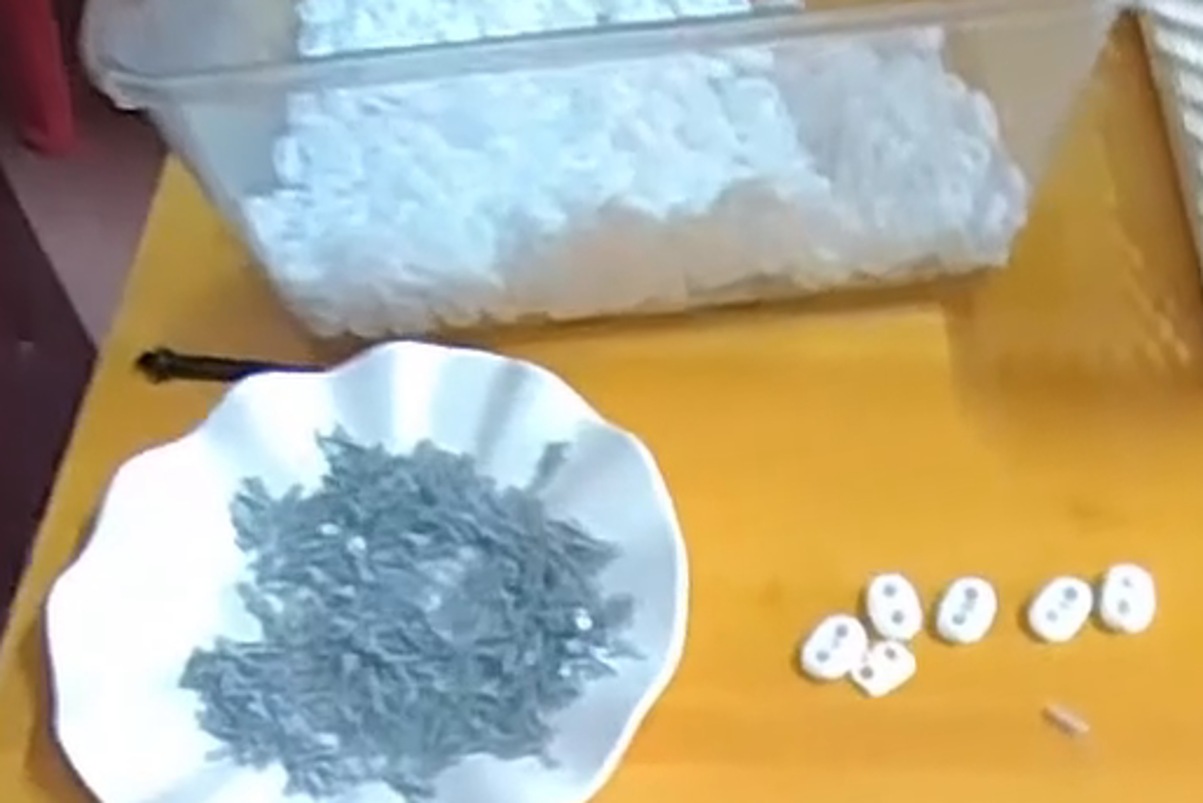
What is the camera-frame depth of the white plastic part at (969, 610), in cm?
48.8
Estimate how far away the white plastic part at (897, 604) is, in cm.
48.9
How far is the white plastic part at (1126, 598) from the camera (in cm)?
49.1
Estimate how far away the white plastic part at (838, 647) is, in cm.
48.2
